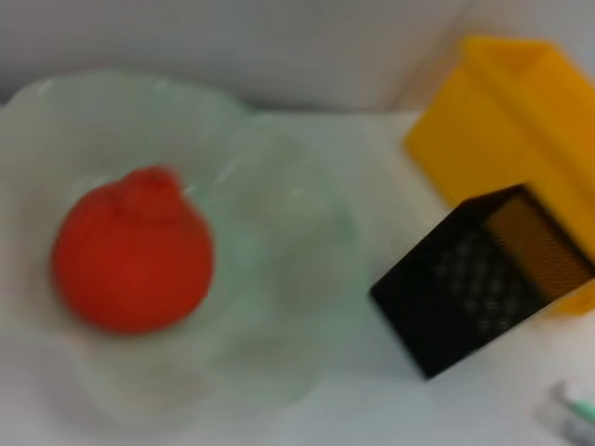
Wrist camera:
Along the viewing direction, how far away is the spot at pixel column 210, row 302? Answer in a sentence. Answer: From where the picture was taken, the spot at pixel column 210, row 302 is about 0.333 m away.
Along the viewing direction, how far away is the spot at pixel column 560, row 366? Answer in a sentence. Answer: From where the picture was taken, the spot at pixel column 560, row 366 is about 0.453 m away.
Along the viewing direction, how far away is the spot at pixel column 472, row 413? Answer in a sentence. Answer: From where the picture was taken, the spot at pixel column 472, row 413 is about 0.379 m away.
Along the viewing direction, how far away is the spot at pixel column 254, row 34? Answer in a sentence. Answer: From where the picture was taken, the spot at pixel column 254, row 34 is about 0.400 m away.
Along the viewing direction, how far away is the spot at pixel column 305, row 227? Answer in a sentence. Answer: From where the picture was taken, the spot at pixel column 305, row 227 is about 0.363 m away.
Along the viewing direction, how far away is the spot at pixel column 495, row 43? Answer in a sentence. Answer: From where the picture was taken, the spot at pixel column 495, row 43 is about 0.476 m away.
